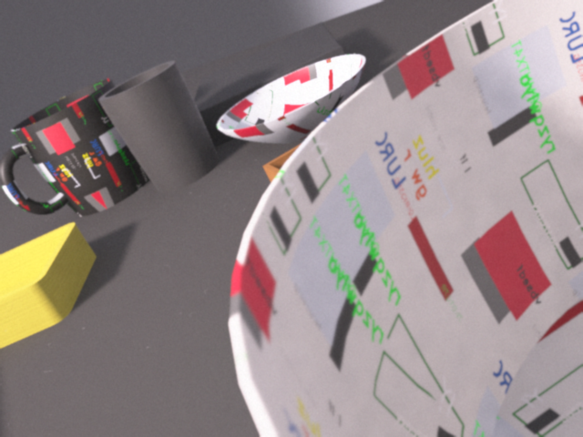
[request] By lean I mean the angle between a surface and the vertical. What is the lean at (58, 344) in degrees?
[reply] 90
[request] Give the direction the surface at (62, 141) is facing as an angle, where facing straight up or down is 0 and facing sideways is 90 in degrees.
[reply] 89
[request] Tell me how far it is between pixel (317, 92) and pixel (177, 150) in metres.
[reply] 0.116
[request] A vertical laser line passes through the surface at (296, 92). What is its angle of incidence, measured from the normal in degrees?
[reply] 40
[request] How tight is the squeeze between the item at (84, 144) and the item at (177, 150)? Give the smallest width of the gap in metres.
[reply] 0.011
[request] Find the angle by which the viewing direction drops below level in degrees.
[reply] 22
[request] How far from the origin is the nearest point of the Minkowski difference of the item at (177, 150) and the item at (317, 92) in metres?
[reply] 0.012
